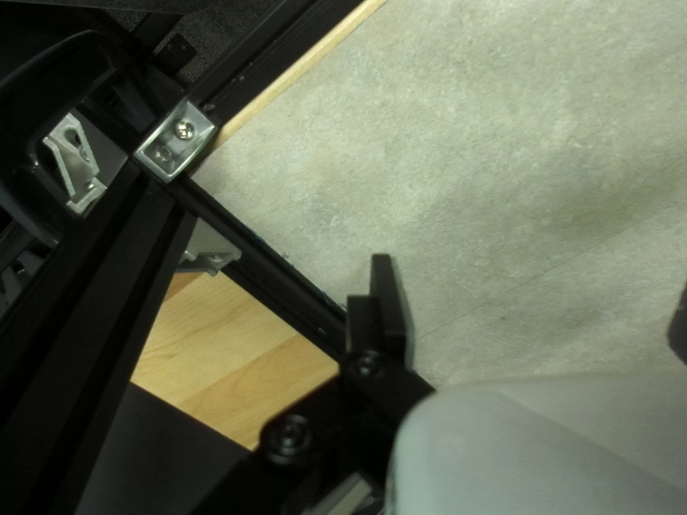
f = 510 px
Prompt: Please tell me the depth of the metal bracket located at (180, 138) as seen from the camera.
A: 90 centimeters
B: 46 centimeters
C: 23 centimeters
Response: C

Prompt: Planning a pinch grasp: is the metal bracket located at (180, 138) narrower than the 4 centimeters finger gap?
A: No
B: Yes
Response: B

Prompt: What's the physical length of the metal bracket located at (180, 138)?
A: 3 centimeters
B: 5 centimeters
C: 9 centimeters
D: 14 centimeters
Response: A

